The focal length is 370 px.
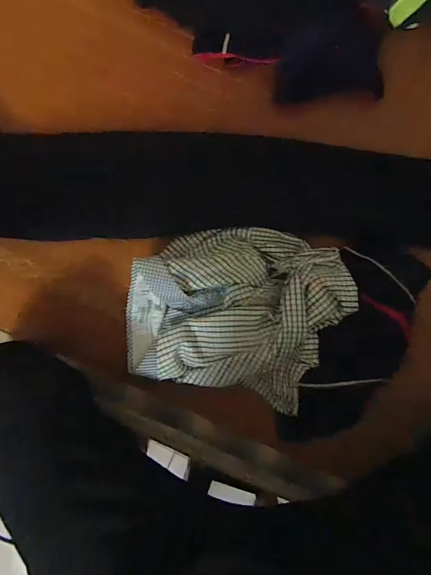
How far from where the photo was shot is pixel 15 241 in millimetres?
555

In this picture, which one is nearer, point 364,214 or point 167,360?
point 167,360

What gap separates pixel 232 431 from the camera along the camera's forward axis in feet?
1.833

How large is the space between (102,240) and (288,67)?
419mm

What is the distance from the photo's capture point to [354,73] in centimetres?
58.7

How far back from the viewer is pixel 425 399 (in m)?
0.560

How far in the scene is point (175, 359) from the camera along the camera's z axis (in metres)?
0.523

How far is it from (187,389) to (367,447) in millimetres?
282

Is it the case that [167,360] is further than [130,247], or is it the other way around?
[130,247]

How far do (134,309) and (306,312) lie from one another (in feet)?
0.798

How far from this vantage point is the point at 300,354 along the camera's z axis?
1.630 feet

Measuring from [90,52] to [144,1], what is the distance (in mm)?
112

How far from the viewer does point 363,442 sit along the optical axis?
54.5cm

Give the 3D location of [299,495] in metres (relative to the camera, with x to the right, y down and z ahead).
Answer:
(0.123, 0.307, 0.539)

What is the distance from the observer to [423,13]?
0.522 m

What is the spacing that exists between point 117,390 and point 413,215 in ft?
1.774

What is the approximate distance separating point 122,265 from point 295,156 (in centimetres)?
36.3

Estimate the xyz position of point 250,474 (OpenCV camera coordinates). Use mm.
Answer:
(53, 279, 547)

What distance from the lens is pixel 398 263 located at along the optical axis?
600 millimetres

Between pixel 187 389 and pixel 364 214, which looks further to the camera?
pixel 364 214

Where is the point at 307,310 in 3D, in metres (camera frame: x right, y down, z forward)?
(0.122, 0.031, 0.486)
